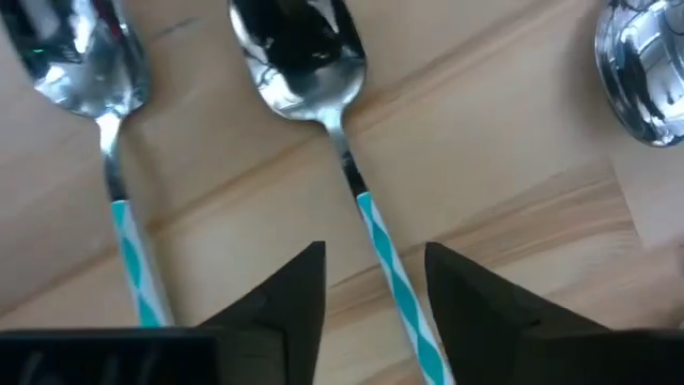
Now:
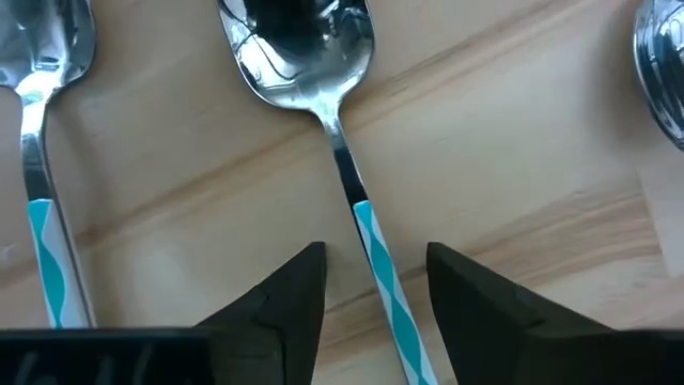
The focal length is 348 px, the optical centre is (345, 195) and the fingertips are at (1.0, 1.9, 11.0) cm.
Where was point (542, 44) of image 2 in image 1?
[517, 50]
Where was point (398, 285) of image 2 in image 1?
[397, 261]
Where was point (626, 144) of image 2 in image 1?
[595, 134]
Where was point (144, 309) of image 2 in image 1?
[200, 282]
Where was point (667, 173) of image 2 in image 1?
[635, 158]
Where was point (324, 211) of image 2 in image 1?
[332, 202]
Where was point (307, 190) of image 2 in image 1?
[318, 185]
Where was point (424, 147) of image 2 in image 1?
[416, 144]
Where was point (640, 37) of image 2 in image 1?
[600, 46]
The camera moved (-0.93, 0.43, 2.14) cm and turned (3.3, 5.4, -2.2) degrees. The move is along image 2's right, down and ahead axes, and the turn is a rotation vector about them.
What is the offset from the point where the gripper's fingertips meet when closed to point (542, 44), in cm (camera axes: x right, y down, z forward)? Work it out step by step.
In image 1: (517, 50)
Lens distortion: small
Corrected for the turn = (517, 50) rotated by (-3.3, -5.4, 2.2) degrees = (479, 84)
Shift in x = 479 - 542 = -63 px
Pixels from centre = 479 - 345 = 134 px
Depth = (focal length × move right - pixels from centre × move ahead) / shift = (348 × (-0.93) - 134 × 2.14) / (-63) = (-323.64 - 286.76) / (-63) = -610.4 / (-63) = 9.7 cm
Right of the camera = (x - centre x) × depth / focal length = (542 - 345) × 9.7 / 348 = 5.5 cm
Down from the camera = (y - centre y) × depth / focal length = (44 - 195) × 9.7 / 348 = -4.2 cm
Offset = (right, down, depth) - fingertips = (5.5, -4.2, 9.7) - (1.0, 1.9, 11.0) = (4.5, -6.1, -1.3) cm
Would closing now pinch that exact spot? no
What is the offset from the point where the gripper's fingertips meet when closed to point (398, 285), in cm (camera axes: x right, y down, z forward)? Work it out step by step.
In image 1: (397, 261)
Lens distortion: small
Corrected for the turn = (397, 261) rotated by (-3.3, -5.4, 2.2) degrees = (361, 283)
Shift in x = 361 - 398 = -37 px
Pixels from centre = 361 - 345 = 16 px
Depth = (focal length × move right - pixels from centre × move ahead) / shift = (348 × (-0.93) - 16 × 2.14) / (-37) = (-323.64 - 34.24) / (-37) = -357.88 / (-37) = 9.7 cm
Right of the camera = (x - centre x) × depth / focal length = (398 - 345) × 9.7 / 348 = 1.5 cm
Down from the camera = (y - centre y) × depth / focal length = (285 - 195) × 9.7 / 348 = 2.5 cm
Offset = (right, down, depth) - fingertips = (1.5, 2.5, 9.7) - (1.0, 1.9, 11.0) = (0.5, 0.6, -1.3) cm
Would closing now pinch that exact spot? yes
